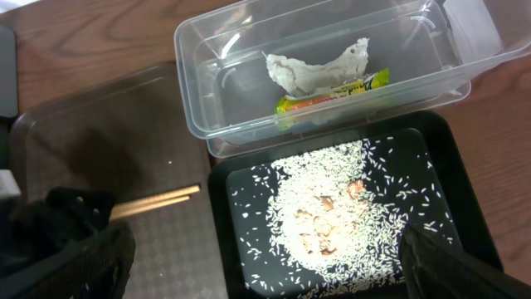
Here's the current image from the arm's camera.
The white tissue: how do the jaws need to move on all three axes to get there? Reply in plain English. -> The three-part move needed to put the fingertips on the white tissue is 4.3 centimetres right, 1.3 centimetres up and 26.5 centimetres forward.
In order to align with the black tray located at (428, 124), should the arm translate left or right? Reply in plain English. -> Relative to my fingers, the black tray is on my right.
After going 10 centimetres forward, am I still short of the black tray? -> Yes.
